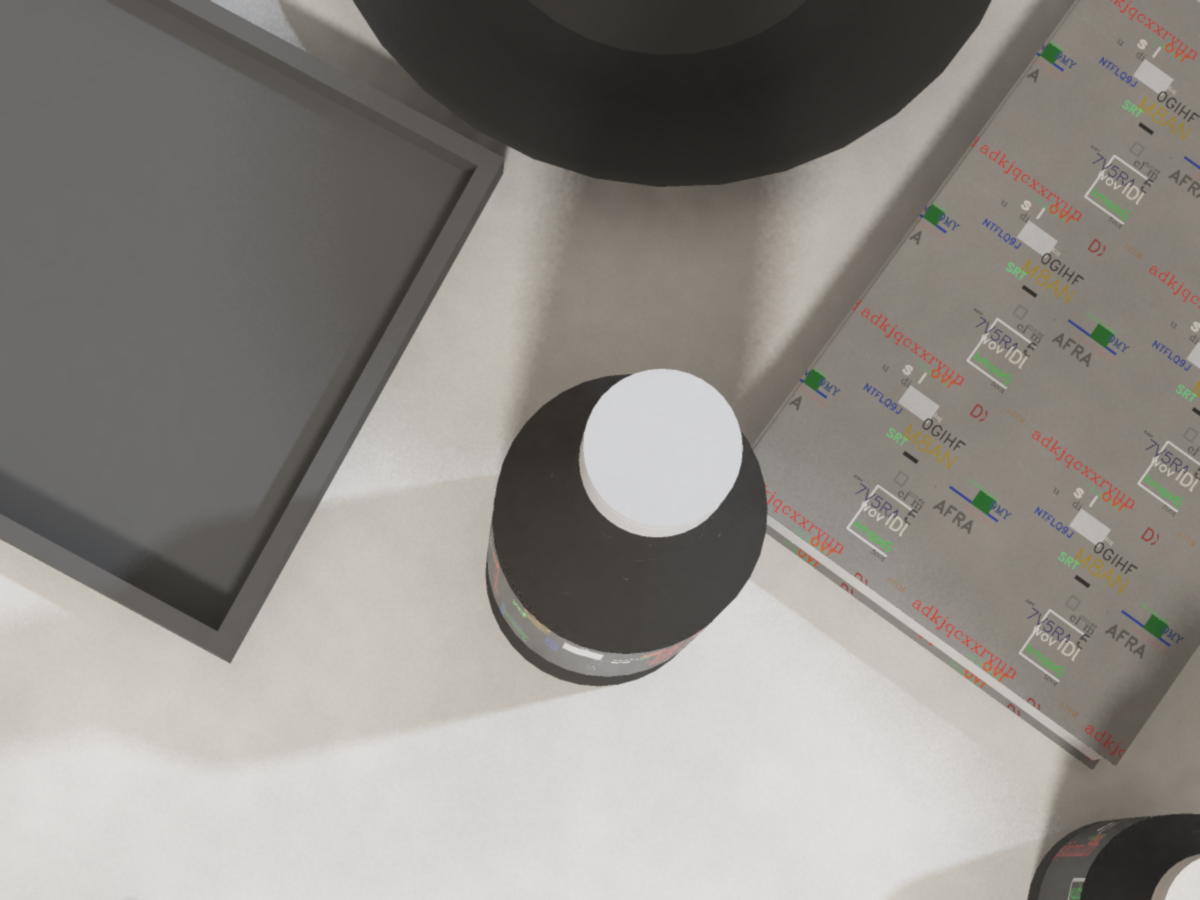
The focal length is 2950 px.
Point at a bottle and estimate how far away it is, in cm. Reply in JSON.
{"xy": [622, 525], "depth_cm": 56.4}
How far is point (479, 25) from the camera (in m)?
0.791
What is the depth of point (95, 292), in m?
0.783
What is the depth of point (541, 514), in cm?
62.0
